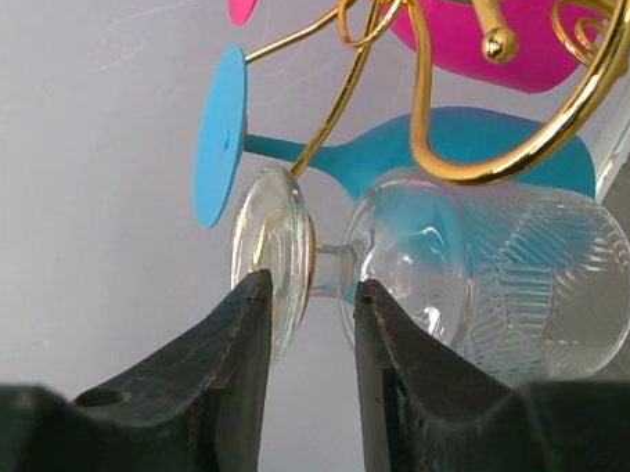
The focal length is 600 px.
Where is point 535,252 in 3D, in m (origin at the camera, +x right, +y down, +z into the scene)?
(0.062, 0.005, 0.167)

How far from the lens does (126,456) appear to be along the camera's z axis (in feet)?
0.157

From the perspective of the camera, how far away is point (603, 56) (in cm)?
8.1

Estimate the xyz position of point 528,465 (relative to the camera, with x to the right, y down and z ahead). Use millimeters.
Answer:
(13, 14, 37)

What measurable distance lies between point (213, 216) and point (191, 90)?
24.1cm

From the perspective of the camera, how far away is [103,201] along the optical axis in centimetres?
47.7

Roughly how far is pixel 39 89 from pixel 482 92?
1.146 feet

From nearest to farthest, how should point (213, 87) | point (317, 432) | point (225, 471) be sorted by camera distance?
point (225, 471)
point (213, 87)
point (317, 432)

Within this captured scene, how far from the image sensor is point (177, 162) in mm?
476

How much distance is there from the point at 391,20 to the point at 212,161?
0.352ft

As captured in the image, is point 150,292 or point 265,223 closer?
point 265,223

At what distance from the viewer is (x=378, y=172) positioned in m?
0.252

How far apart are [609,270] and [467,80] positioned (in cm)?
35.3

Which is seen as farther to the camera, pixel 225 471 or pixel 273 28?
pixel 273 28

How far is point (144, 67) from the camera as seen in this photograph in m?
0.433

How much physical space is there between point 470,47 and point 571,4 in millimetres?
59

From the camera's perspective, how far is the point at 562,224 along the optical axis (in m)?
0.174

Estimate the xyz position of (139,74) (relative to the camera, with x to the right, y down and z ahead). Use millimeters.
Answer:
(-128, -118, 435)

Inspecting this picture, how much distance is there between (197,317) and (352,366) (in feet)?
0.583

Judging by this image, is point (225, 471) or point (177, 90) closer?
point (225, 471)

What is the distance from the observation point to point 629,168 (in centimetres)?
47.1

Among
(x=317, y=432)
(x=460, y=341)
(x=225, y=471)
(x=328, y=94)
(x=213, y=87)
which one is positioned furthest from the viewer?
(x=317, y=432)

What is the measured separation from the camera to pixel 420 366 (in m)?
0.088
